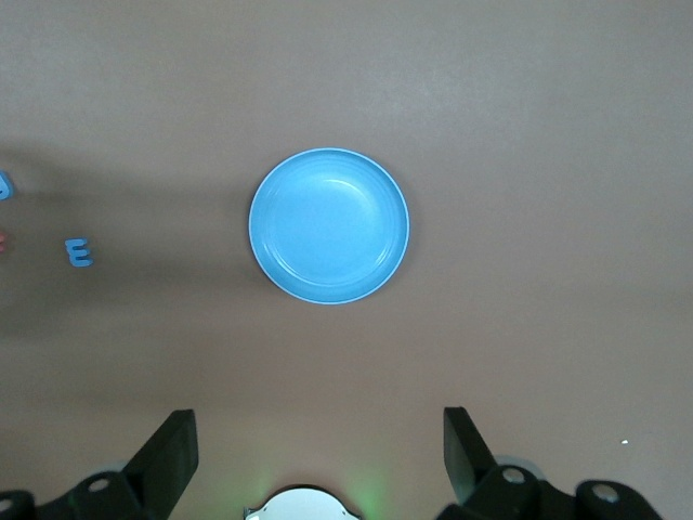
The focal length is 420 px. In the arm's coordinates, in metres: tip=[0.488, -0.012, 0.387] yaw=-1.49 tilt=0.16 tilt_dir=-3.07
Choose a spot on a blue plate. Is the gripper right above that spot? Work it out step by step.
Blue plate: pixel (330, 226)
Spot straight below the gripper: (337, 224)
Error right in the image ~ -0.009 m
Error up in the image ~ -0.002 m
Image right, in the arm's axes = (cos(yaw), sin(yaw)) = (cos(-1.49), sin(-1.49)) = (0.081, -0.997)
Image up, in the arm's axes = (-sin(yaw), cos(yaw)) = (0.997, 0.081)
Move = error right * image right + error up * image up = -0.009 * (0.081, -0.997) + (-0.002) * (0.997, 0.081) = (-0.003, 0.009) m
Goal = tip + move = (0.488, -0.012) + (-0.003, 0.009) = (0.485, -0.003) m
Length of the move = sqrt((-0.003)**2 + 0.009**2) = 0.009 m
Lined up (within 0.02 m)? 0.009 < 0.02, so yes
